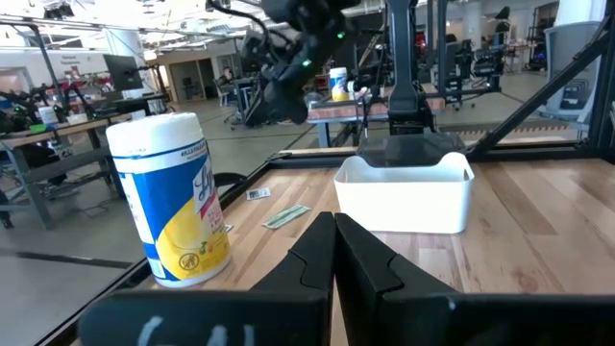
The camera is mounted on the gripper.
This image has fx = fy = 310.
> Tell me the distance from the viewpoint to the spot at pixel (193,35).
about 4.52 metres
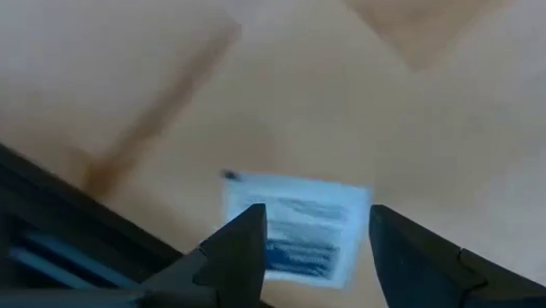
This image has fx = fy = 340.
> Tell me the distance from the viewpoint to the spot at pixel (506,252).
about 0.13 metres
